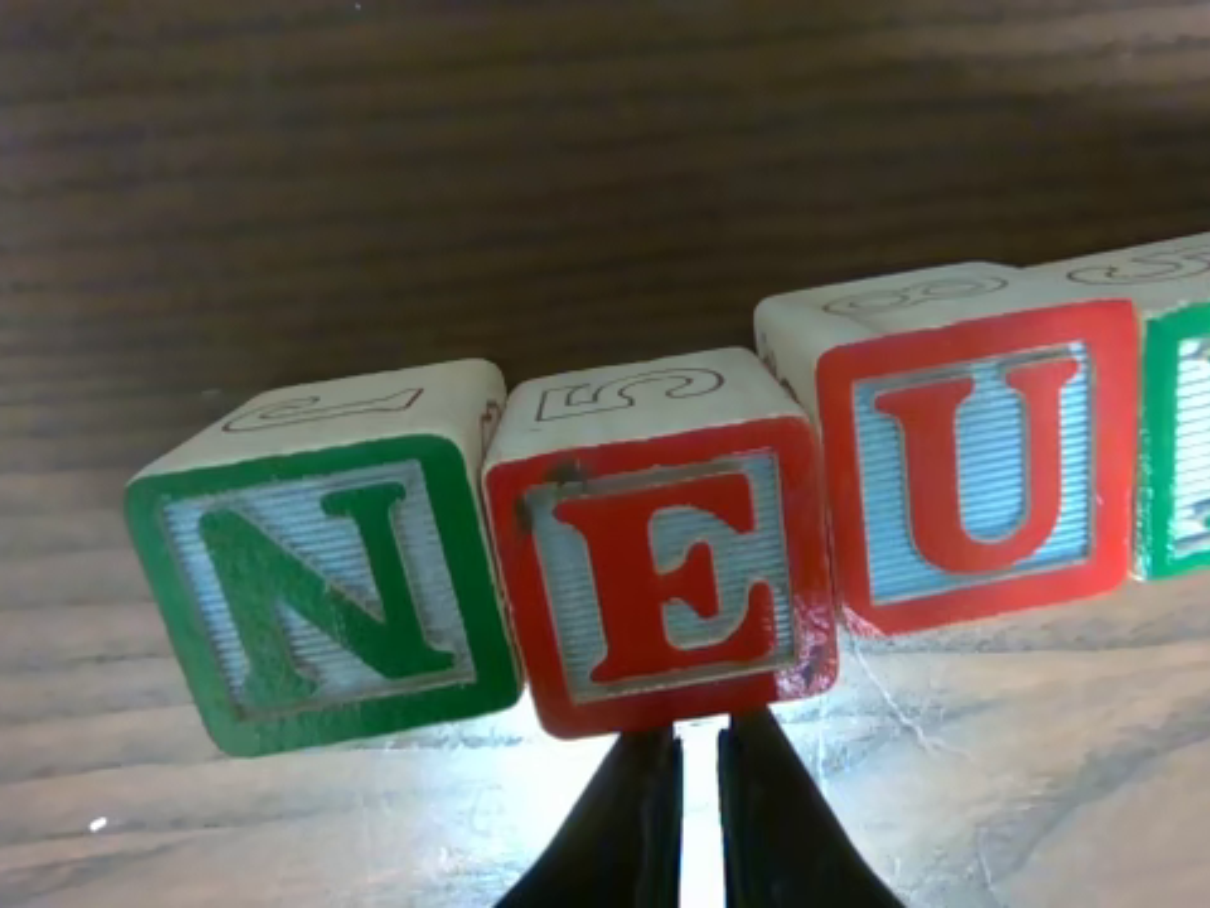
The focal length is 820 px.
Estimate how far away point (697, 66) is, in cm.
9.0
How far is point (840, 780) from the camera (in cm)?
12.3
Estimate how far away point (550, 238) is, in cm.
9.4
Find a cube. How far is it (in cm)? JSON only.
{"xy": [303, 515], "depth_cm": 7.0}
